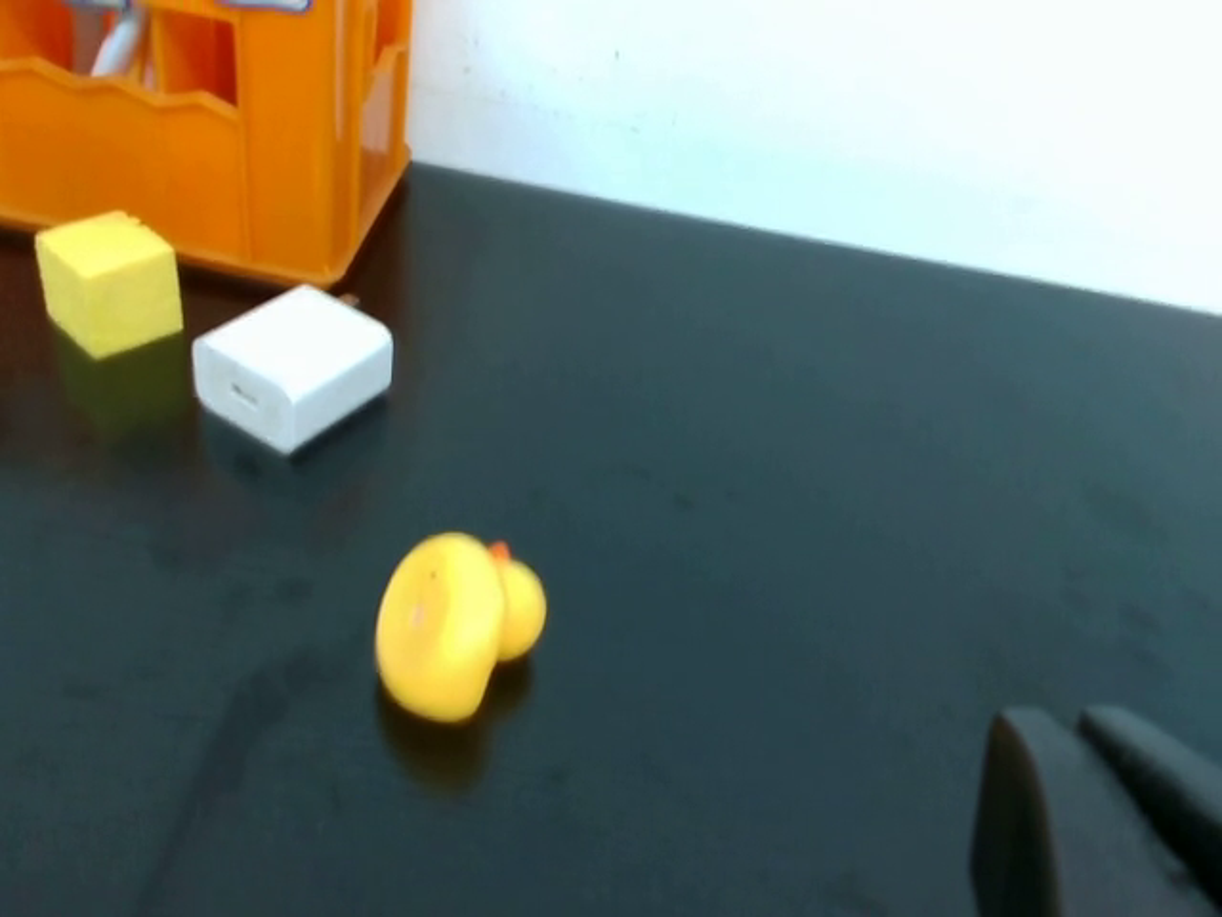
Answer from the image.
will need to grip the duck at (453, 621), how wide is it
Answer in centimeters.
Probably around 5.8 centimeters.
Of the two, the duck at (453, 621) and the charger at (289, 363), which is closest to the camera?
Closer: the duck
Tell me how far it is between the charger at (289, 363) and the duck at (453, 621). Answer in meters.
Straight line: 0.137 meters.
